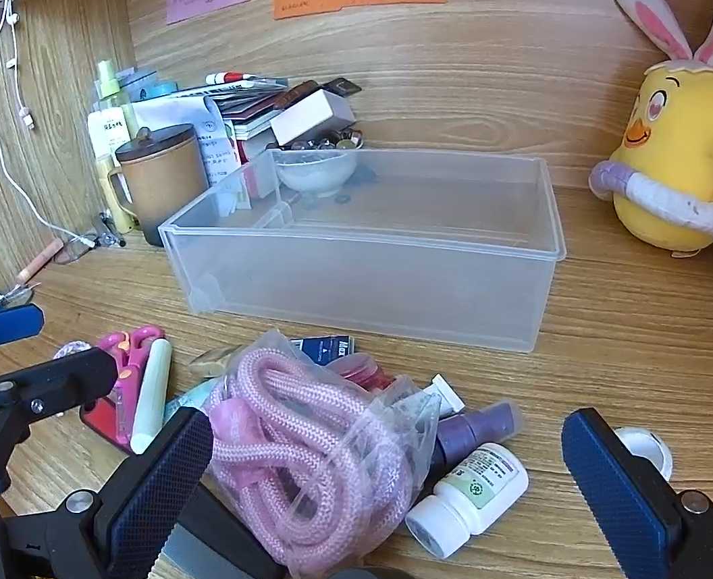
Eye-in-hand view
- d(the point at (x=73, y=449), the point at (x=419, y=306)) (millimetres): 240
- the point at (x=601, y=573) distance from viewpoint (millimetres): 122
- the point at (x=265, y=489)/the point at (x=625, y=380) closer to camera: point at (x=265, y=489)
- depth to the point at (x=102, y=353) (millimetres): 134
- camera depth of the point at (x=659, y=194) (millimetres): 240
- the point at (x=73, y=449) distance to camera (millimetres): 207
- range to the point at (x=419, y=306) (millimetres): 241
